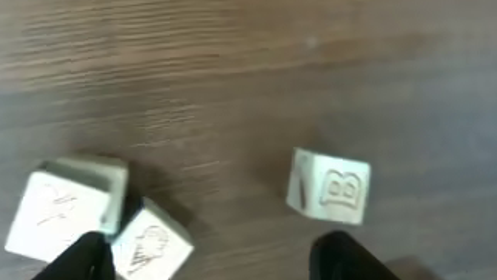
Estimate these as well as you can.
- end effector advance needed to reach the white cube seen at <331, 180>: 12.3 centimeters
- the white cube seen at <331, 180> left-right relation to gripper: right
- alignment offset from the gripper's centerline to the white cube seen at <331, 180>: right 5.3 centimeters, down 7.5 centimeters
